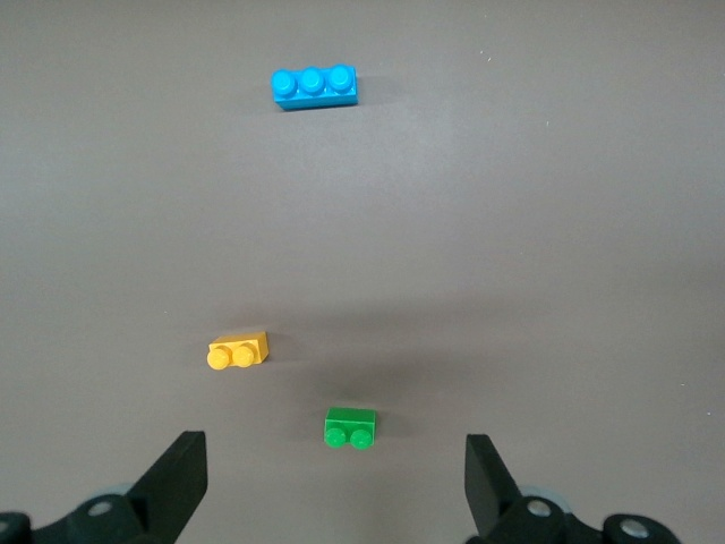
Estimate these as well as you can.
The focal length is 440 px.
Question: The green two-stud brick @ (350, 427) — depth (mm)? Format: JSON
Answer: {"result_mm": 544}

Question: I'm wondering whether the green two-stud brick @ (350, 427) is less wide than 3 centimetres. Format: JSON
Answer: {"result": false}

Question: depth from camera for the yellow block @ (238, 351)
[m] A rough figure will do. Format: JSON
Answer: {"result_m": 0.52}

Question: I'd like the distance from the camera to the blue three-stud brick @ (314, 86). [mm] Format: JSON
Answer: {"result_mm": 481}

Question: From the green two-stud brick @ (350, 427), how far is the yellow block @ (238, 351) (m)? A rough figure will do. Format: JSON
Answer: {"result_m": 0.17}

